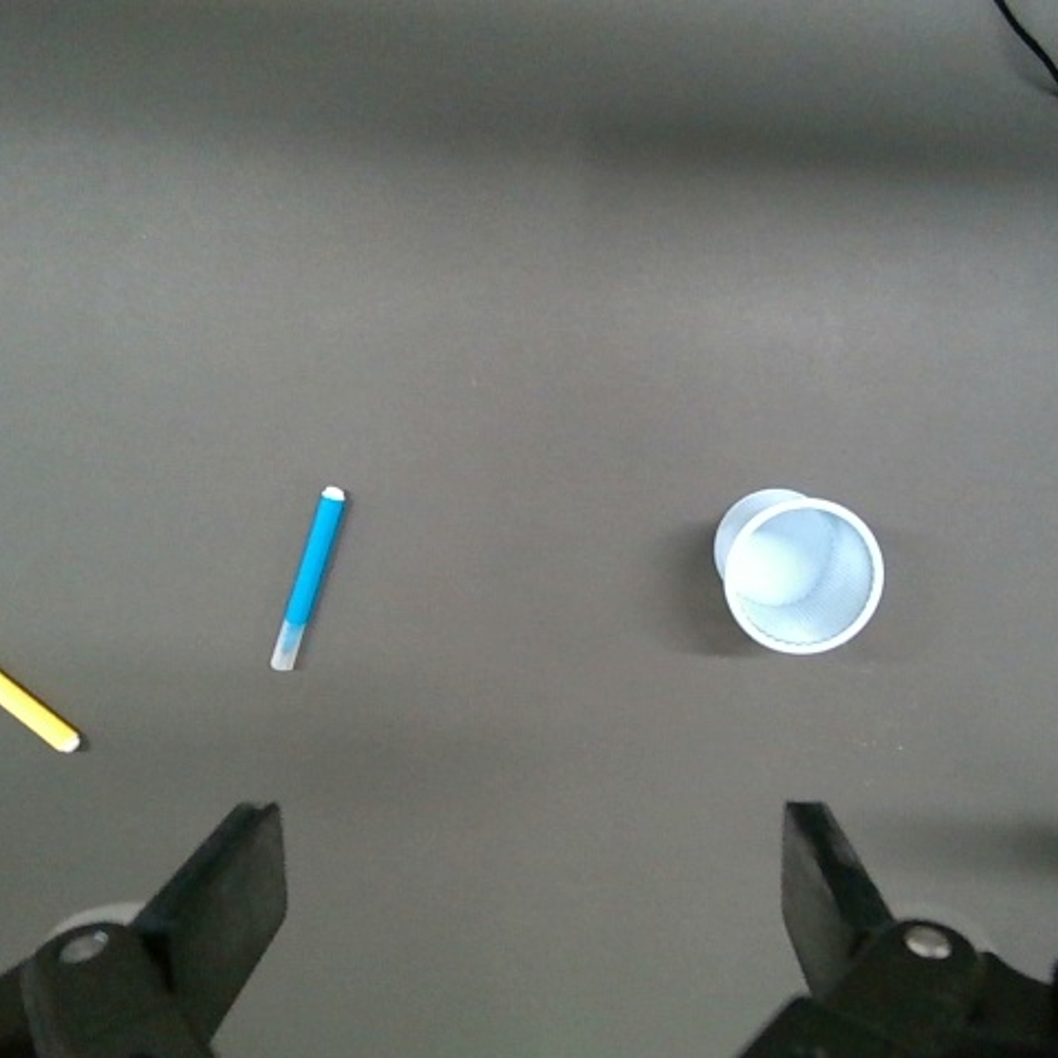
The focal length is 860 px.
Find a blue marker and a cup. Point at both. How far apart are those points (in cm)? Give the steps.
Blue marker: pixel (329, 512), depth ≈ 57.4 cm
Cup: pixel (799, 563), depth ≈ 55.4 cm
Gap in the image plane ≈ 31.2 cm
Depth gap = 57.4 - 55.4 = 2.0 cm
Straight-line distance = √(gap in the image plane² + depth gap²) = √(31.2² + 2.0²) = 31.3 cm
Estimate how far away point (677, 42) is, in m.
0.541
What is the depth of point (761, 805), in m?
0.603
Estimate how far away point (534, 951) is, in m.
0.621
